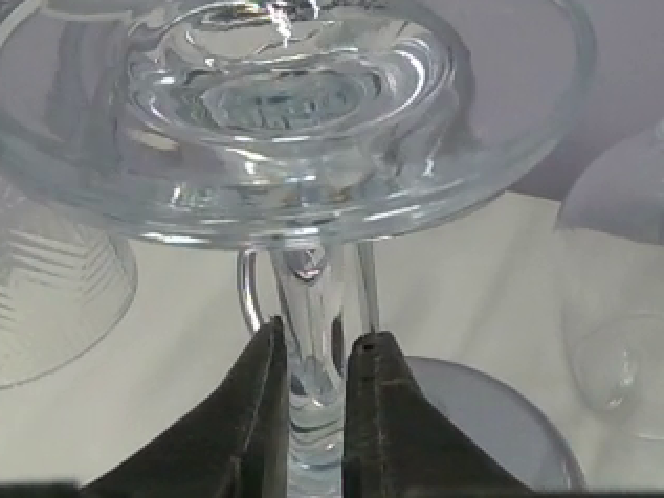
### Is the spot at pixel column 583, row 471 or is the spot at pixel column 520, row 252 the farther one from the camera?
The spot at pixel column 520, row 252.

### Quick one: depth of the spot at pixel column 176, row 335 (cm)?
Roughly 40.3 centimeters.

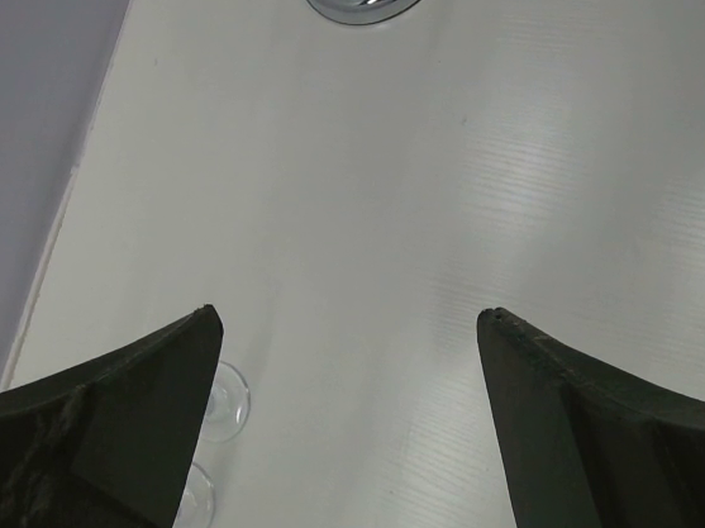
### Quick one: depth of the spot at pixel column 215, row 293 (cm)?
Roughly 45.1 centimeters.

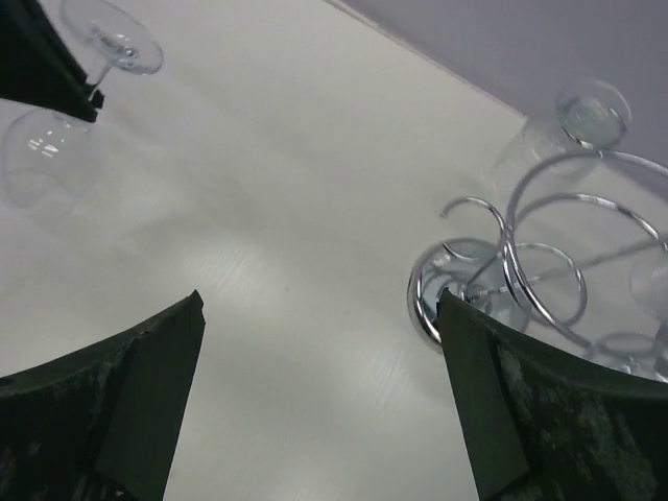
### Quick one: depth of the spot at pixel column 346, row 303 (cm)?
Roughly 49.4 centimeters.

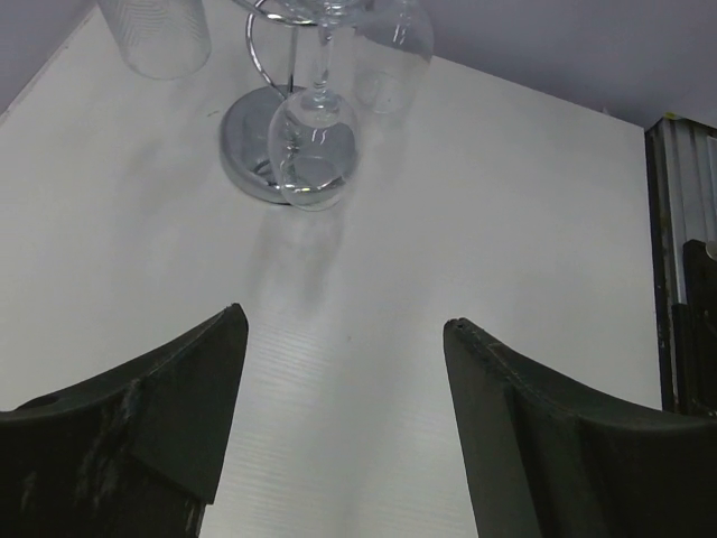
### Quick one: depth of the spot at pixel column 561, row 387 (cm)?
Roughly 8.8 centimeters.

